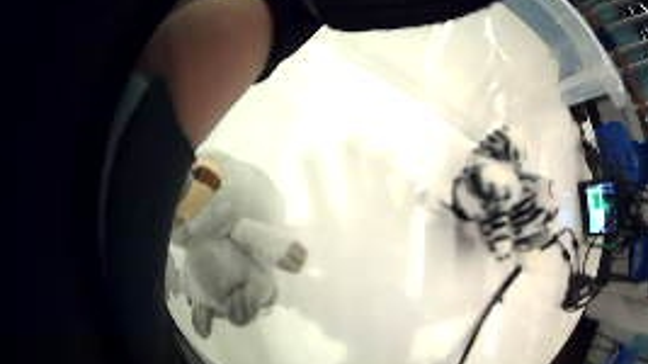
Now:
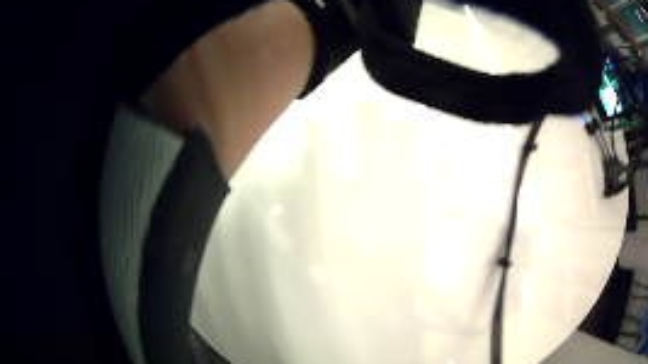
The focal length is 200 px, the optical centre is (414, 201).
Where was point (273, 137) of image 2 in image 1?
[305, 289]
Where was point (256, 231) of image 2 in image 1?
[295, 350]
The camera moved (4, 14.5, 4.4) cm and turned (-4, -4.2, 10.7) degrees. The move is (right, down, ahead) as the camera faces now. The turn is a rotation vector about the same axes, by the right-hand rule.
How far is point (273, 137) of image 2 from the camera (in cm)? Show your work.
Same point in image 1: (305, 289)
Lens distortion: too large to triangulate
Depth ≈ 13.3 cm
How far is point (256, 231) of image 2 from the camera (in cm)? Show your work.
Same point in image 1: (295, 350)
Lens distortion: too large to triangulate
Depth ≈ 12.3 cm
